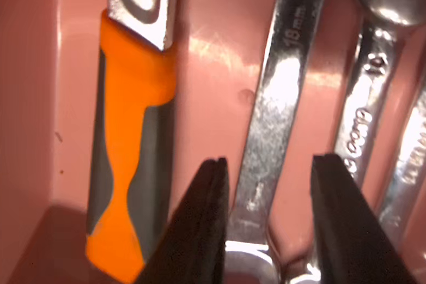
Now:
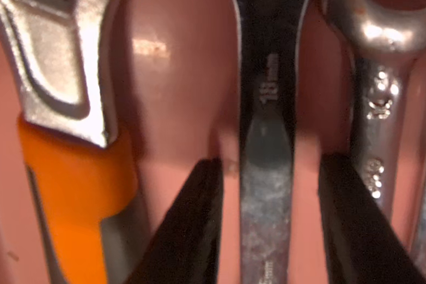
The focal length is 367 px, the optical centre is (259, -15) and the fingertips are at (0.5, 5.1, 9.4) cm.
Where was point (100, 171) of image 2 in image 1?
[155, 67]
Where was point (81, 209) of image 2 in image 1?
[134, 93]
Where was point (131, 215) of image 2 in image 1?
[169, 111]
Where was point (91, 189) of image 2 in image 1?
[145, 80]
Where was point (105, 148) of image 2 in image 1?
[162, 51]
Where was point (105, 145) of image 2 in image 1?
[162, 48]
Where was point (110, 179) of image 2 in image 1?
[161, 75]
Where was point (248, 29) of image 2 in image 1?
out of view
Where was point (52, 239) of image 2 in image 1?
[105, 114]
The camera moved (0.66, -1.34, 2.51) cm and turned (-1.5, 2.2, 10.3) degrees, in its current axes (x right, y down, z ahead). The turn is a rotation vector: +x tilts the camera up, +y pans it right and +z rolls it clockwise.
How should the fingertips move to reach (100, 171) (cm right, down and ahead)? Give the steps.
Match in image 1: (155, 67)
Lens distortion: small
Without the rotation = (155, 67) rotated by (1.5, -2.2, -10.3) degrees = (156, 76)
Disparity in y = 76 - 171 = -95 px
Pixels from centre = 76 - (-15) = 91 px
Depth = (focal length * move down - pixels from centre * move ahead) / disparity = (367 * (-1.34) - 91 * 2.51) / (-95) = (-491.78 - 228.41) / (-95) = -720.19 / (-95) = 7.6 cm
Right of the camera: about -3.3 cm
Down from the camera: about 3.6 cm
Offset = (right, down, depth) - fingertips = (-3.3, 3.6, 7.6) - (0.5, 5.1, 9.4) = (-3.8, -1.5, -1.8) cm
Between the fingers? no
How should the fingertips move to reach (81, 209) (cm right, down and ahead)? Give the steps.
Match in image 1: (134, 93)
Lens distortion: small
Without the rotation = (134, 93) rotated by (1.5, -2.2, -10.3) degrees = (140, 106)
Disparity in y = 106 - 209 = -103 px
Pixels from centre = 106 - (-15) = 121 px
Depth = (focal length * move down - pixels from centre * move ahead) / disparity = (367 * (-1.34) - 121 * 2.51) / (-103) = (-491.78 - 303.71) / (-103) = -795.49 / (-103) = 7.7 cm
Right of the camera: about -3.8 cm
Down from the camera: about 4.4 cm
Offset = (right, down, depth) - fingertips = (-3.8, 4.4, 7.7) - (0.5, 5.1, 9.4) = (-4.3, -0.7, -1.7) cm
Between the fingers? maybe
